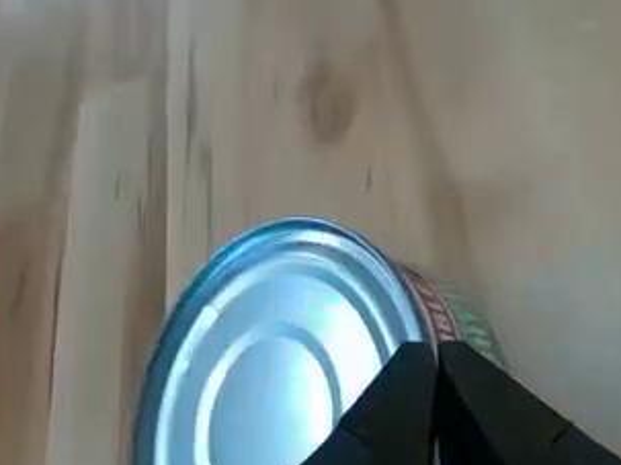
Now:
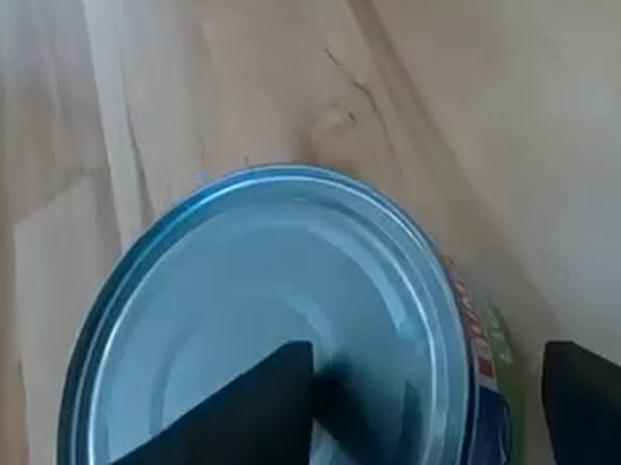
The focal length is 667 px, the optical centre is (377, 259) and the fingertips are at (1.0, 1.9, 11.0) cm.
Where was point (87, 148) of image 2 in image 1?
[153, 49]
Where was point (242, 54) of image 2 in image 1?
[287, 7]
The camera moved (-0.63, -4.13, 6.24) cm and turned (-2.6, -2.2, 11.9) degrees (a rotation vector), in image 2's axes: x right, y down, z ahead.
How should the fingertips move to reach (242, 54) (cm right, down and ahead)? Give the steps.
Match in image 1: (287, 7)
Lens distortion: small
Without the rotation = (287, 7) rotated by (2.6, 2.2, -11.9) degrees = (258, -5)
Shift in y = -5 − 54 = -59 px
Pixels from centre = -5 − 259 = -264 px
Depth = (focal length × move down − pixels from centre × move ahead) ÷ shift = (667 × (-4.13) − (-264) × 6.24) ÷ (-59) = (-2754.71 − (-1647.36)) ÷ (-59) = -1107.35 ÷ (-59) = 18.8 cm
Right of the camera = (x − centre x) × depth ÷ focal length = (242 − 377) × 18.8 ÷ 667 = -3.8 cm
Down from the camera = (y − centre y) × depth ÷ focal length = (54 − 259) × 18.8 ÷ 667 = -5.8 cm
Offset = (right, down, depth) − fingertips = (-3.8, -5.8, 18.8) − (1.0, 1.9, 11.0) = (-4.8, -7.7, 7.8) cm
If I closed now, would that point be between the fingertips? no
